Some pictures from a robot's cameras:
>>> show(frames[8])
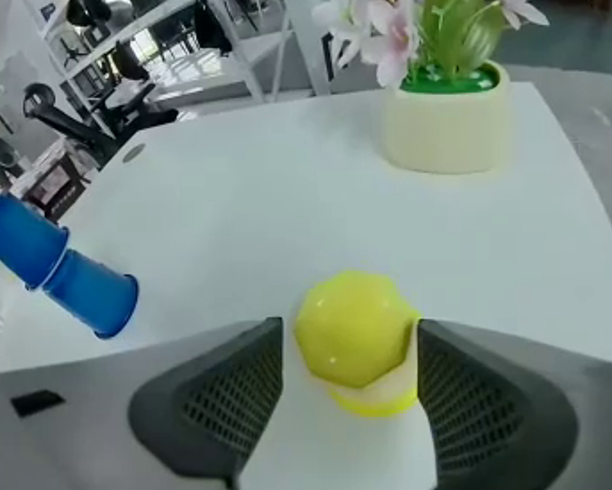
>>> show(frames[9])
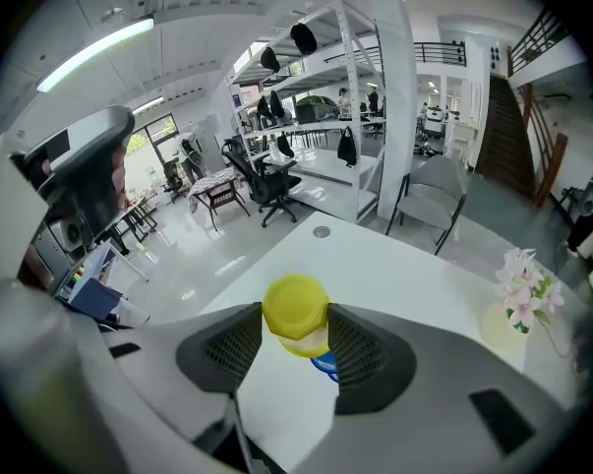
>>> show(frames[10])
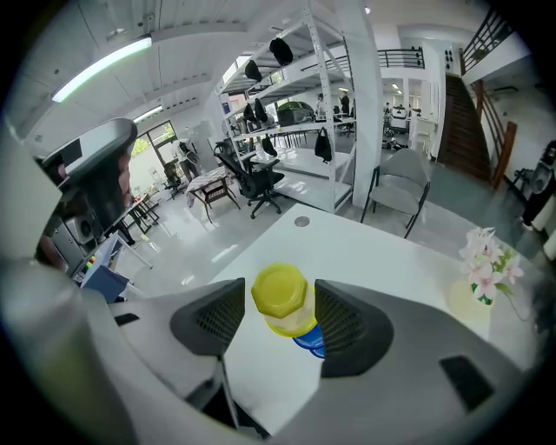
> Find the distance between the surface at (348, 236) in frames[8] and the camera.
21.8 cm
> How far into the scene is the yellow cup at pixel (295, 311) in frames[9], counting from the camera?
10.8 cm
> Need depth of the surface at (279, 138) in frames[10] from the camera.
405.9 cm
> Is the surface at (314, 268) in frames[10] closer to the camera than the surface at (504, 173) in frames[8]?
No
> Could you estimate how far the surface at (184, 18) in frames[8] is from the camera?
298.2 cm
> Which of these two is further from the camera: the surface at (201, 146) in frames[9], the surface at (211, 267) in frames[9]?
The surface at (201, 146) in frames[9]
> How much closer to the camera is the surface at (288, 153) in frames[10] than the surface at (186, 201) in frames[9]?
168.7 cm
